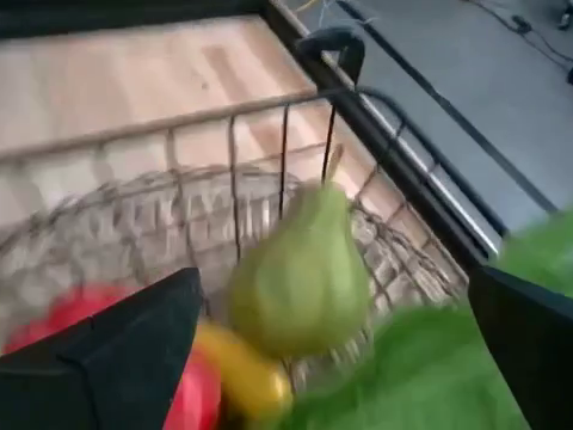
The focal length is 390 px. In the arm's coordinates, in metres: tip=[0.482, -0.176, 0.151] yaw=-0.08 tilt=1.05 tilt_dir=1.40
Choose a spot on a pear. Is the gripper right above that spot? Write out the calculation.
Pear: pixel (300, 281)
Where the gripper would land: (293, 386)
Gap right in the picture ≈ -0.003 m
Gap up in the picture ≈ 0.036 m
Picture right, in the arm's axes = (cos(yaw), sin(yaw)) = (cos(-0.08), sin(-0.08)) = (0.997, -0.080)
Picture up, in the arm's axes = (-sin(yaw), cos(yaw)) = (0.080, 0.997)
Move = gap right × picture right + gap up × picture up = -0.003 × (0.997, -0.080) + 0.036 × (0.080, 0.997) = (0.000, 0.036) m
Target = tip + move = (0.482, -0.176) + (0.000, 0.036) = (0.482, -0.140) m
Distance to move = √(0.000² + 0.036²) = 0.036 m
Lined up (within 0.02 m)? 0.036 ≥ 0.02, so no
